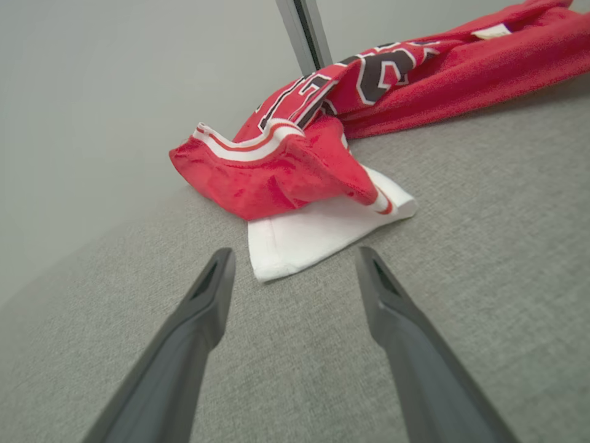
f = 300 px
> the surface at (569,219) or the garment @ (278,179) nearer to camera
The surface at (569,219), I think.
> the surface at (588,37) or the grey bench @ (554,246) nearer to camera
The grey bench @ (554,246), I think.
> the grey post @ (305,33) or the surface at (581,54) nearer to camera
The surface at (581,54), I think.
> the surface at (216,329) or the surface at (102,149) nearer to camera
The surface at (216,329), I think.
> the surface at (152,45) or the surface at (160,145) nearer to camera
The surface at (152,45), I think.
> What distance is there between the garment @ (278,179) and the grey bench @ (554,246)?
About 14 centimetres, straight-line.
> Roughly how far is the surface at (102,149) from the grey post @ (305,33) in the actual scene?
Somewhere around 44 centimetres.
